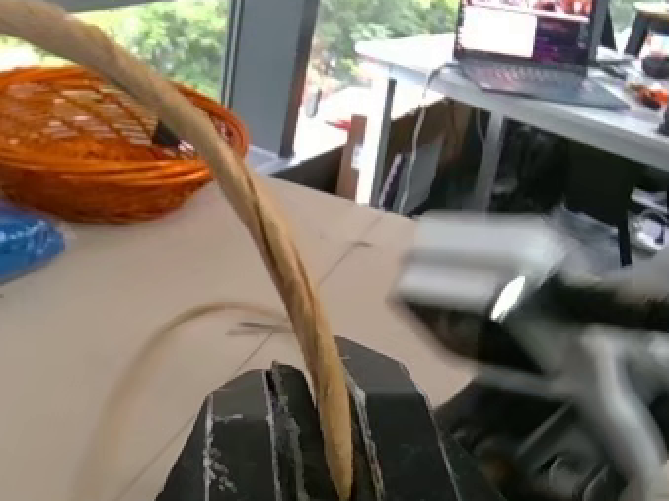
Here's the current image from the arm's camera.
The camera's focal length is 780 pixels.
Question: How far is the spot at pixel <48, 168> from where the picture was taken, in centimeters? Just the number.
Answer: 56.2

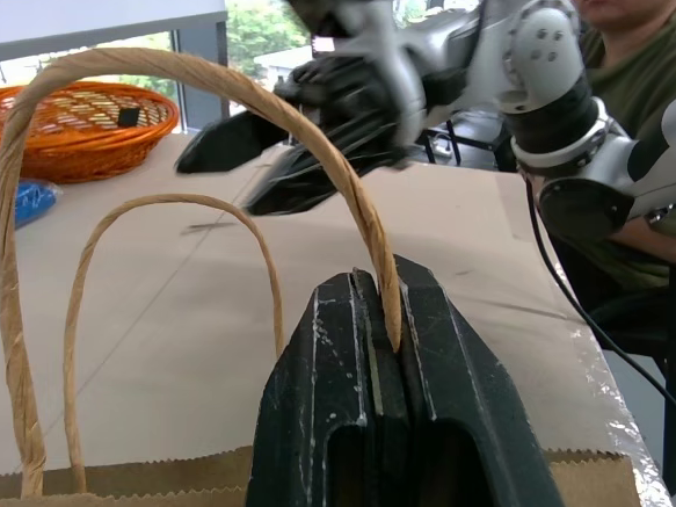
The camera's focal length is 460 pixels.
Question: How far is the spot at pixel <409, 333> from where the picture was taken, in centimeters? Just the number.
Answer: 6.7

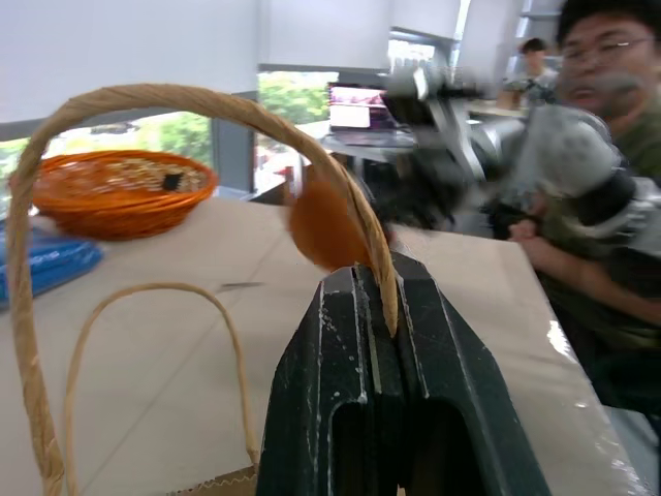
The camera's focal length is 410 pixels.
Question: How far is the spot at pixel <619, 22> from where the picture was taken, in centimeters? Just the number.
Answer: 76.5

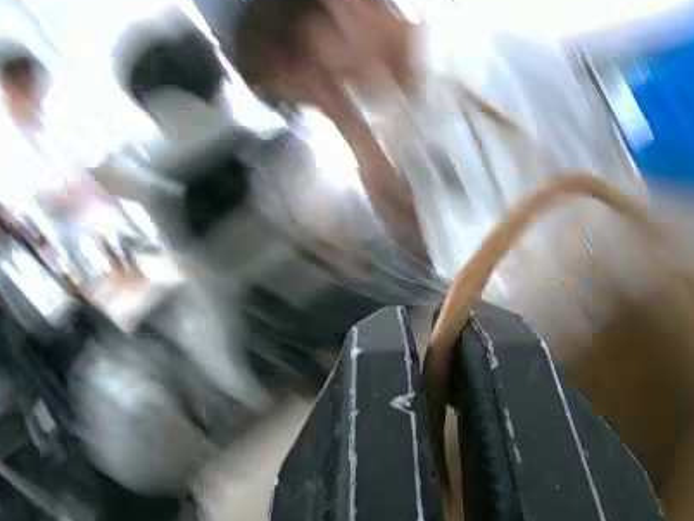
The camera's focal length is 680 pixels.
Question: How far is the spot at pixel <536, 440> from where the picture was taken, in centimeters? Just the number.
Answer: 6.5

